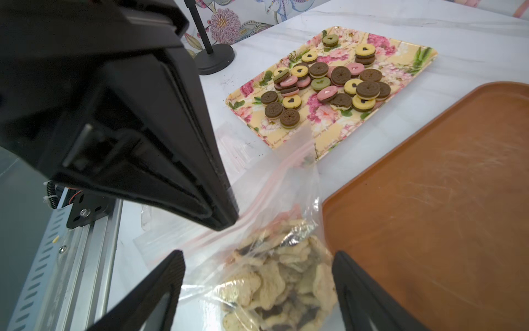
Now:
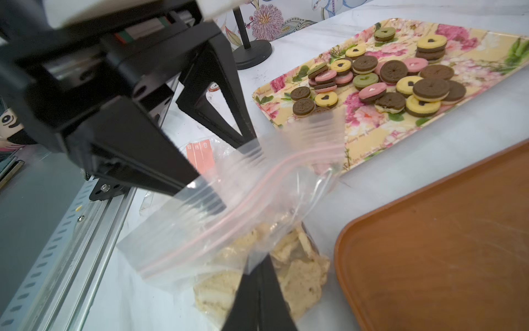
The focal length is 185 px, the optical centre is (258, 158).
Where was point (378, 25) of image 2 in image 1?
[325, 32]
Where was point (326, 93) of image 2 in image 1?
[291, 97]
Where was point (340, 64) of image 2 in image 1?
[299, 70]
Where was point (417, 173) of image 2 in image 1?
[365, 156]
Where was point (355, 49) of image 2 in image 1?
[309, 54]
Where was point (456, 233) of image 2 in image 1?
[392, 194]
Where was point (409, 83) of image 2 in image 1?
[353, 84]
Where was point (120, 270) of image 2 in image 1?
[127, 286]
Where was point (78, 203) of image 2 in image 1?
[52, 234]
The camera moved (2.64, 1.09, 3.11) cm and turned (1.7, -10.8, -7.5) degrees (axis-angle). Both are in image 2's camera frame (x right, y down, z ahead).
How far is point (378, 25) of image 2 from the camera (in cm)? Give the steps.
In image 1: (325, 32)
Lens distortion: small, but non-square pixels can throw off triangulation
Depth by eye ≈ 34.1 cm
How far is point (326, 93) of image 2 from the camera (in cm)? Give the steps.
In image 1: (291, 97)
Lens distortion: small
Corrected for the turn = (291, 97) rotated by (-1.7, 10.8, 7.5) degrees = (336, 107)
Disparity in y = 107 - 93 = 14 px
Pixels from centre = 107 - 158 = -51 px
Depth = (focal length · move down - pixels from centre · move ahead) / disparity = (185 · 1.09 - (-51) · 3.11) / 14 = (201.65 - (-158.61)) / 14 = 360.26 / 14 = 25.7 cm
